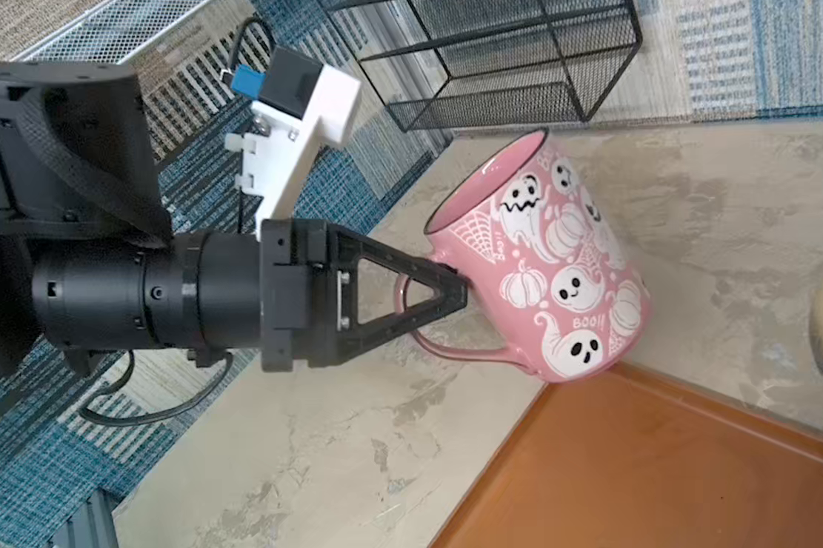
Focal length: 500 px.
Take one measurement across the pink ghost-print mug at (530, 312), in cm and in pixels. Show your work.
True span ≈ 12.9 cm
Opposite edges: (456, 189), (570, 379)
Span in the image = √((570 − 456)² + (379 − 189)²) = 222 px
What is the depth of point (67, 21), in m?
0.568
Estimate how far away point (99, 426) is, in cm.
66.9
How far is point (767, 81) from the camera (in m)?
0.489
